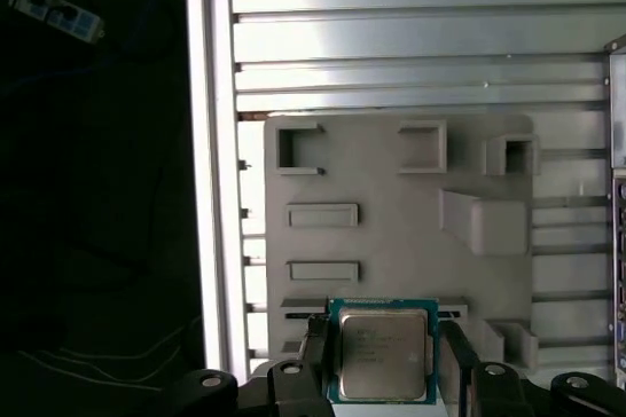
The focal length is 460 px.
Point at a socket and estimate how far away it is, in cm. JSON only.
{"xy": [85, 25], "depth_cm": 117.2}
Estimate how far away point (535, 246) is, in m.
0.378
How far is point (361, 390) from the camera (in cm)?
15.6
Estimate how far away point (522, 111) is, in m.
0.373
